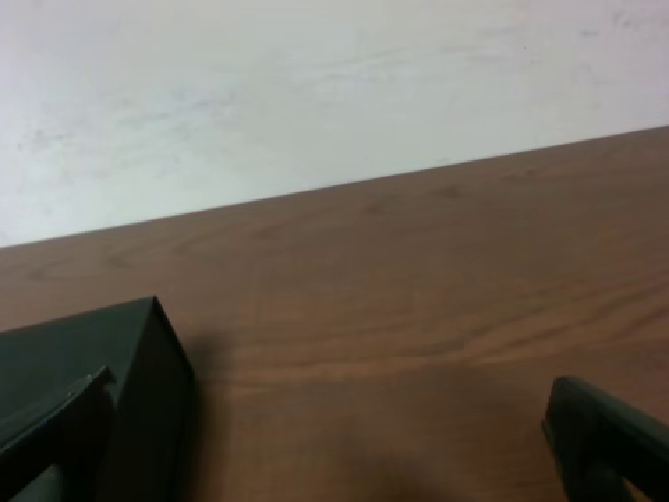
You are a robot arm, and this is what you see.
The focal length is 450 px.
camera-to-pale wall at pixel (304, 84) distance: 55.1 centimeters
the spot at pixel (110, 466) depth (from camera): 21.6 centimeters
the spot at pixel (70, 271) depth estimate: 56.6 centimeters
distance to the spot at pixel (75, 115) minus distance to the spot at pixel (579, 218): 12.7 centimeters
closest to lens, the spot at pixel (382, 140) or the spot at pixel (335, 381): The spot at pixel (335, 381)
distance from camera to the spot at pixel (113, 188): 62.5 centimeters
